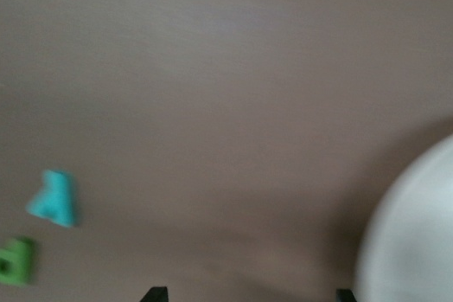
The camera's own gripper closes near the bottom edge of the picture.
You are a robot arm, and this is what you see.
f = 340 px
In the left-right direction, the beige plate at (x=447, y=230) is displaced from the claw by 12.0 cm to the right.
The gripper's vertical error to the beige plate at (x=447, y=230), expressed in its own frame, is 2.1 cm up.
